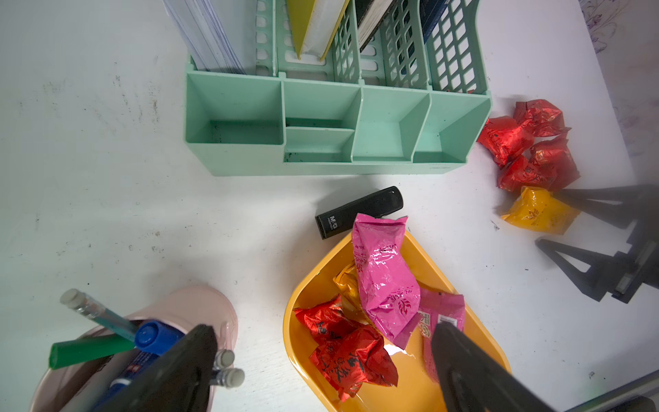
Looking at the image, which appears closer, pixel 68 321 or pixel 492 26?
pixel 68 321

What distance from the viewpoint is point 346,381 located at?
0.197 metres

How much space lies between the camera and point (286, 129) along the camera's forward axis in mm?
244

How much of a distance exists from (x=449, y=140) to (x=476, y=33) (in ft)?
0.403

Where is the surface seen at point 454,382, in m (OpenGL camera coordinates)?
(0.046, -0.060, -0.082)

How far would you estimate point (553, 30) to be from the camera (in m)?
0.464

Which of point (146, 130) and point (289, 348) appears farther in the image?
point (146, 130)

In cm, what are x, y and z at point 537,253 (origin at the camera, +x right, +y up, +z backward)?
(33.4, -7.5, -36.4)

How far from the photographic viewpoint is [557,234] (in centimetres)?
35.8

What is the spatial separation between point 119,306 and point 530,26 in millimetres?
773

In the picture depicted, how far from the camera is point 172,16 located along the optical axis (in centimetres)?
17.7

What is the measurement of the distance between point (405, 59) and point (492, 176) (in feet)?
0.734

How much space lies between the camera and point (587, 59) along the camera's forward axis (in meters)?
0.474

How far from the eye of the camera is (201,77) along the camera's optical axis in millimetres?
208

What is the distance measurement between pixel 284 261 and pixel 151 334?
15.2 centimetres

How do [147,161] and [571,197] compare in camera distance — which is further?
[571,197]

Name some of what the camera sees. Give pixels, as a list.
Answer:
- black stapler (360, 210)

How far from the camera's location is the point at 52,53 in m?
0.261
